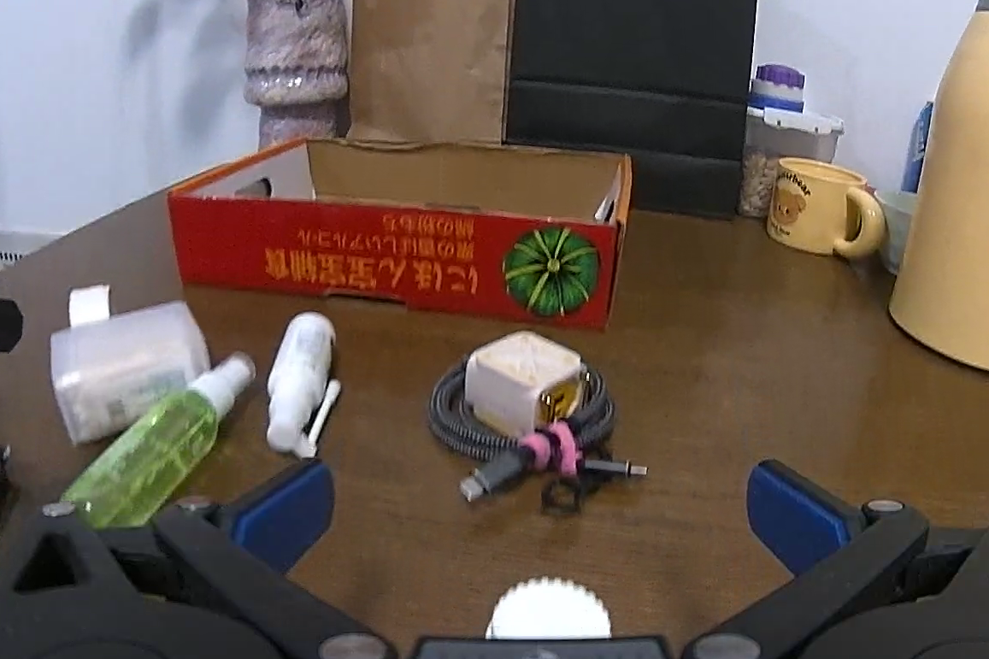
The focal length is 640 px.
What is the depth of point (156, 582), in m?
0.073
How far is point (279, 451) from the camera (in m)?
0.269
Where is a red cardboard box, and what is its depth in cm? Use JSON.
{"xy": [509, 232], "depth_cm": 37.8}
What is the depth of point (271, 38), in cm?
64.2
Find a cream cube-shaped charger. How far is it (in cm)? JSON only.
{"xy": [524, 382], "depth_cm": 27.8}
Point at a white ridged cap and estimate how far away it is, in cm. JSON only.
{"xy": [543, 606], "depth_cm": 18.6}
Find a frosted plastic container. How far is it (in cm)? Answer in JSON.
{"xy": [125, 362], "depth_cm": 25.6}
